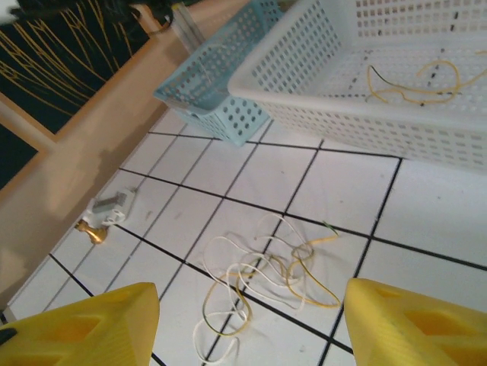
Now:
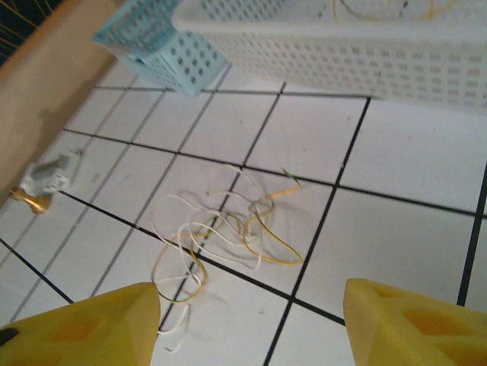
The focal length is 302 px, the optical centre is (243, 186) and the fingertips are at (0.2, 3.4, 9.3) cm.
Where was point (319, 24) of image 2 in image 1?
[357, 104]
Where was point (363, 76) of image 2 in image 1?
[395, 142]
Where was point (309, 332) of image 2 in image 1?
out of view
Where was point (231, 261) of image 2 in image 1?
[275, 301]
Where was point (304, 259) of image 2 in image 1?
[341, 303]
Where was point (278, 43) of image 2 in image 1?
[321, 112]
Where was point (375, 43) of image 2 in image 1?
[407, 121]
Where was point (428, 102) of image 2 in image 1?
[456, 166]
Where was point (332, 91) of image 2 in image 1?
[367, 150]
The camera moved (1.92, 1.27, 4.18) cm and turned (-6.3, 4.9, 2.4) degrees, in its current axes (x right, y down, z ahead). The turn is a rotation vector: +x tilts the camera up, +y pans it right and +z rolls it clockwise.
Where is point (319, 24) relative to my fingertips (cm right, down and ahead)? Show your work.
Match in image 1: (357, 104)
Lens distortion: small
With the camera's turn undone = (357, 104) rotated by (6.3, -4.9, -2.4) degrees = (328, 66)
Disparity in y = 66 − 24 = 42 px
Pixels from centre = 66 − 186 = -120 px
Depth = (focal length × move down − pixels from centre × move ahead) ÷ disparity = (302 × 1.27 − (-120) × 4.18) ÷ 42 = (383.54 − (-501.6)) ÷ 42 = 885.14 ÷ 42 = 21.1 cm
Right of the camera = (x − centre x) × depth ÷ focal length = (319 − 243) × 21.1 ÷ 302 = 5.3 cm
Down from the camera = (y − centre y) × depth ÷ focal length = (24 − 186) × 21.1 ÷ 302 = -11.3 cm
From the fingertips = (right, down, depth) − fingertips = (5.3, -11.3, 21.1) − (0.2, 3.4, 9.3) = (5.1, -14.7, 11.8) cm
Would closing now pinch that exact spot? no
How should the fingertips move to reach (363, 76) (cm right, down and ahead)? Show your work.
Match in image 1: (395, 142)
Lens distortion: small
With the camera's turn undone = (395, 142) rotated by (6.3, -4.9, -2.4) degrees = (364, 104)
Disparity in y = 104 − 76 = 28 px
Pixels from centre = 104 − 186 = -82 px
Depth = (focal length × move down − pixels from centre × move ahead) ÷ disparity = (302 × 1.27 − (-82) × 4.18) ÷ 28 = (383.54 − (-342.76)) ÷ 28 = 726.3 ÷ 28 = 25.9 cm
Right of the camera ≈ 10.5 cm
Down from the camera ≈ -9.5 cm
From the fingertips = (right, down, depth) − fingertips = (10.5, -9.5, 25.9) − (0.2, 3.4, 9.3) = (10.3, -12.9, 16.6) cm
Would closing now pinch that exact spot? no
